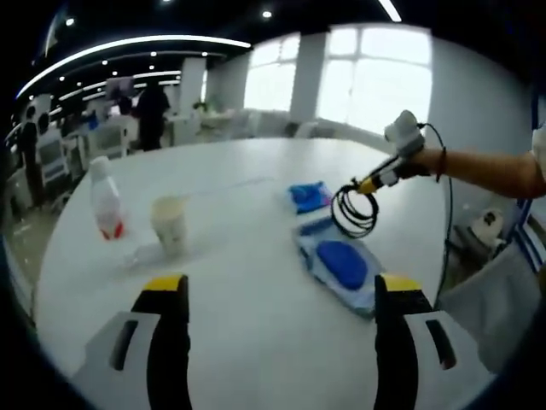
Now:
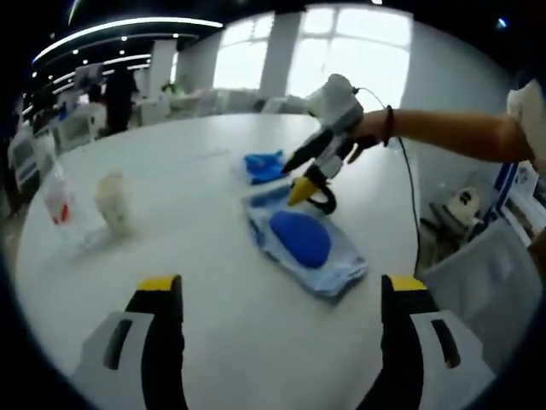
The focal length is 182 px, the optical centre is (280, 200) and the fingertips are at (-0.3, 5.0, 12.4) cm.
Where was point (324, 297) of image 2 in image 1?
[361, 315]
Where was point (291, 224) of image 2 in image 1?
[334, 251]
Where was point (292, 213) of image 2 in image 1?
[334, 242]
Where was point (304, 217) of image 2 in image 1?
[345, 245]
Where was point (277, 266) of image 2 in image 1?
[324, 288]
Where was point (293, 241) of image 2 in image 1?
[336, 266]
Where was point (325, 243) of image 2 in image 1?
[362, 267]
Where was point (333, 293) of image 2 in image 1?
[368, 310]
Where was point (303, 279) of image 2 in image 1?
[345, 299]
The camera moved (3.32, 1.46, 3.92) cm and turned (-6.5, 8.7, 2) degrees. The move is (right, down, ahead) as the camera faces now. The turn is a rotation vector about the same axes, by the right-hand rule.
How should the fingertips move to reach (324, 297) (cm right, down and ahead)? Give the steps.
Match in image 1: (361, 315)
Lens distortion: too large to triangulate
Depth by eye ≈ 19.4 cm
Right of the camera ≈ 5.3 cm
Down from the camera ≈ 11.9 cm
Offset = (right, down, depth) - fingertips = (5.3, 11.9, 19.4) - (-0.3, 5.0, 12.4) = (5.6, 6.9, 7.0) cm
If I closed now, would that point be between the fingertips? no
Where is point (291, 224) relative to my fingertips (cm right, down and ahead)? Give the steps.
Match in image 1: (334, 251)
Lens distortion: too large to triangulate
Depth by eye ≈ 28.0 cm
Right of the camera = (x - centre x) · depth / focal length = (291 - 280) · 28.0 / 182 = 1.7 cm
Down from the camera = (y - centre y) · depth / focal length = (224 - 200) · 28.0 / 182 = 3.7 cm
Offset = (right, down, depth) - fingertips = (1.7, 3.7, 28.0) - (-0.3, 5.0, 12.4) = (2.0, -1.3, 15.6) cm
If I closed now, would that point be between the fingertips? no
